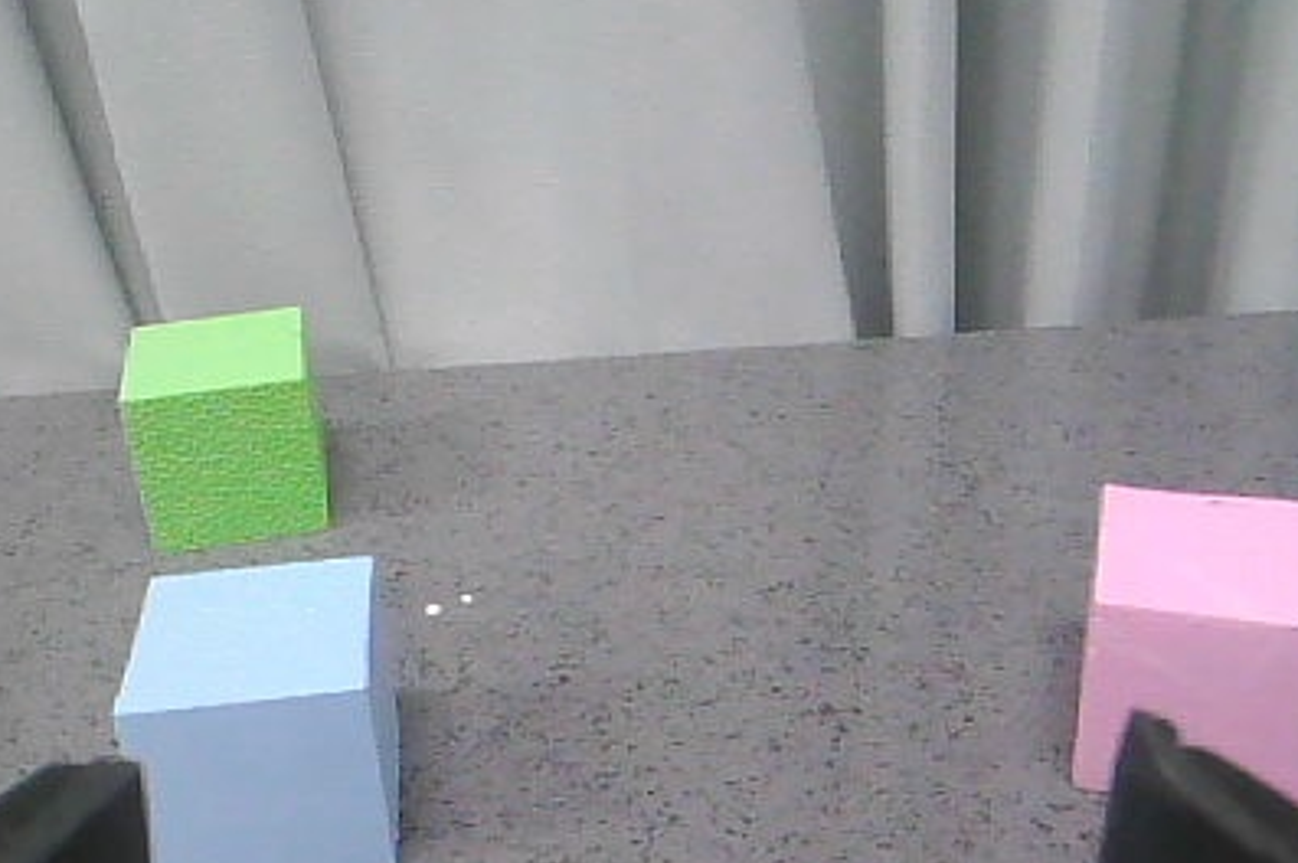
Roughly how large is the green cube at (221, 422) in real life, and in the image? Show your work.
Physical size ~ 7.9 cm
Edges: (206, 320), (240, 540)
Size in the image = sqrt((240 - 206)**2 + (540 - 320)**2) = 223 px
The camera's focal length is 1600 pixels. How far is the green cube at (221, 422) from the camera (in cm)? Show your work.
Distance = focal length * physical size / size in the image = 1600 * 7.9 / 223 = 56.7 cm
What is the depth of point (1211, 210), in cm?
68.8
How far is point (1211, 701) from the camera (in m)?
0.398
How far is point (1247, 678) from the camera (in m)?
0.392
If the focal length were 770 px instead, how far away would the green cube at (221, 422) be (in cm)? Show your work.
Distance = focal length * physical size / size in the image = 770 * 7.9 / 223 = 27.3 cm
